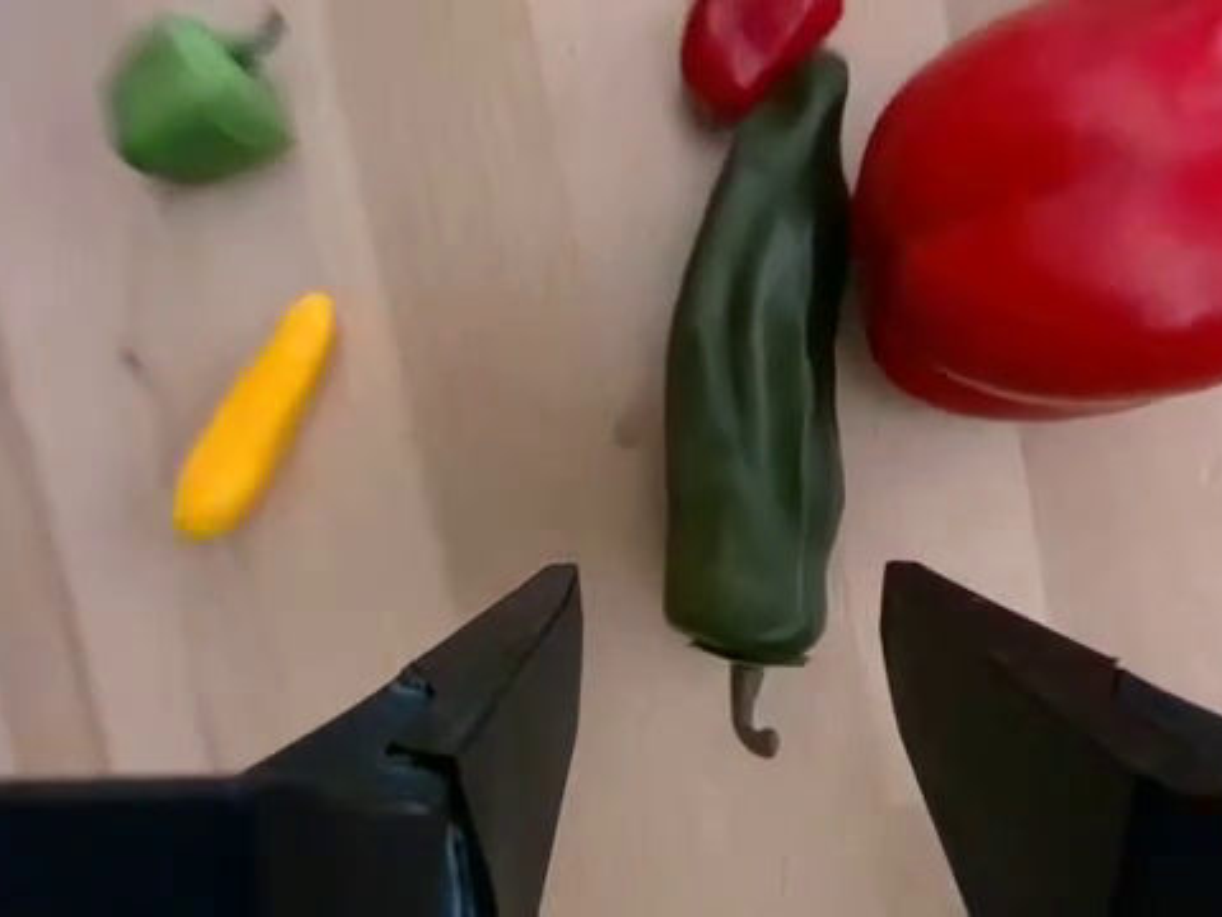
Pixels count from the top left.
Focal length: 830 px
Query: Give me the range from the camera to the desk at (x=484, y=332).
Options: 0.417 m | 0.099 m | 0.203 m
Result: 0.203 m
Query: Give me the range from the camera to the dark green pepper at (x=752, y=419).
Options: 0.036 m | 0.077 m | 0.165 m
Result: 0.165 m
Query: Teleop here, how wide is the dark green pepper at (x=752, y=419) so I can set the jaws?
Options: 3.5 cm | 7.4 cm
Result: 3.5 cm
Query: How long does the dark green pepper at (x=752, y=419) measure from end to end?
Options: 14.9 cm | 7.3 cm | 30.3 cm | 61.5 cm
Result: 14.9 cm
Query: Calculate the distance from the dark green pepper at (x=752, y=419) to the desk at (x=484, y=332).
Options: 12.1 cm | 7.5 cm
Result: 7.5 cm
